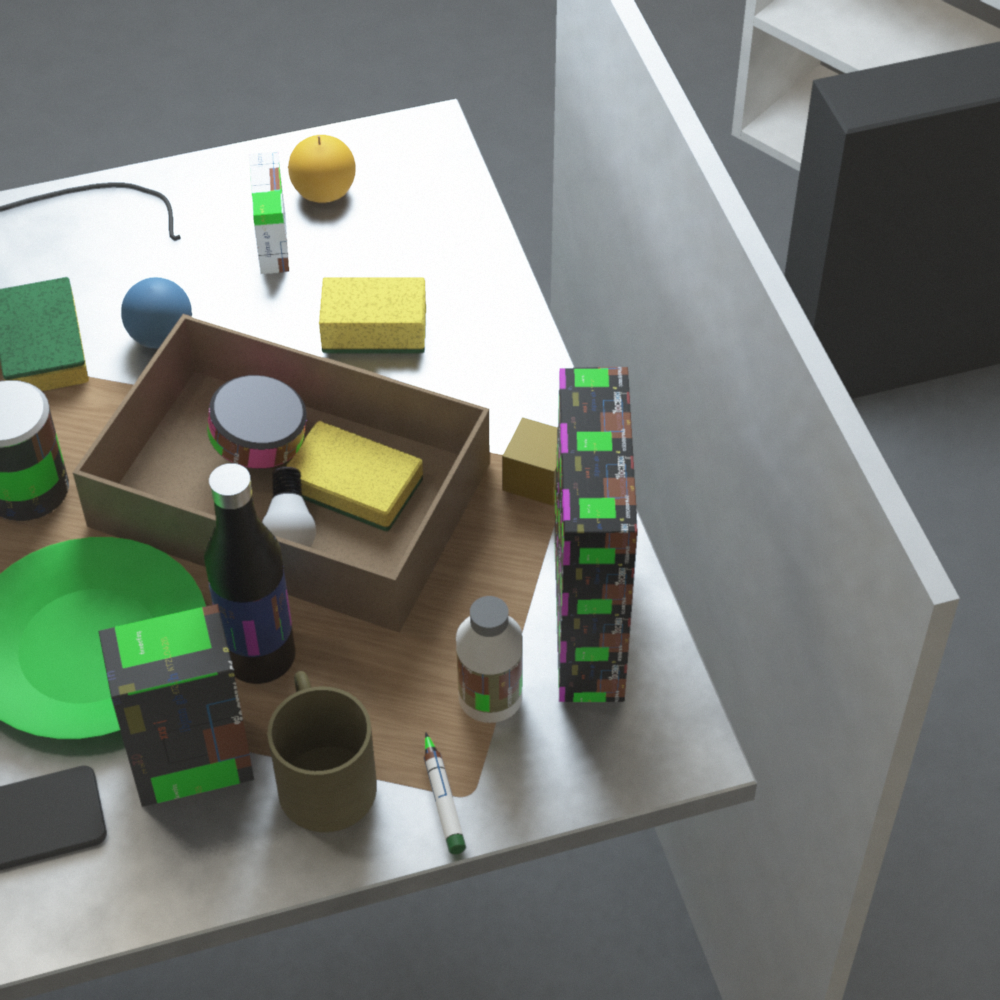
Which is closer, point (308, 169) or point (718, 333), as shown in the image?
point (718, 333)

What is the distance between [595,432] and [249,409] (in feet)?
1.21

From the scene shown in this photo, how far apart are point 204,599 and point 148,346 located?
0.29 meters

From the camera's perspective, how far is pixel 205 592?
1.74 m

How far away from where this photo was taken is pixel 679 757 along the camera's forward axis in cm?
163.5

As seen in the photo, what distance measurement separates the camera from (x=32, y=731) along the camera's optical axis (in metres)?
1.63

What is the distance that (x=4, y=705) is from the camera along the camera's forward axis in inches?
64.93

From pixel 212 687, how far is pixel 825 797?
0.61 m

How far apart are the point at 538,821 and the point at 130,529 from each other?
1.463 feet

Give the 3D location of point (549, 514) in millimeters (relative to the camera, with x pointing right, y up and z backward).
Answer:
(44, -13, -1790)

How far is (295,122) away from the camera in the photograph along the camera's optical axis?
3.39m

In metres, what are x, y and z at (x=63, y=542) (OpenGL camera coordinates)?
(-0.375, -0.036, -1.748)

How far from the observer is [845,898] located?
1844 mm

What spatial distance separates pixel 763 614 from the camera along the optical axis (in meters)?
1.89

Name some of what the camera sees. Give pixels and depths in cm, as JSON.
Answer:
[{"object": "cube", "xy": [531, 461], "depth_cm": 176.5}, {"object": "sponge", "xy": [41, 335], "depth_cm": 188.6}]

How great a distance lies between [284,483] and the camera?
1.75 metres

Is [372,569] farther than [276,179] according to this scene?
No

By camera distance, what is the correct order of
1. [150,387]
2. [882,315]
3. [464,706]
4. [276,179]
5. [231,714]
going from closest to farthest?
1. [231,714]
2. [464,706]
3. [150,387]
4. [276,179]
5. [882,315]
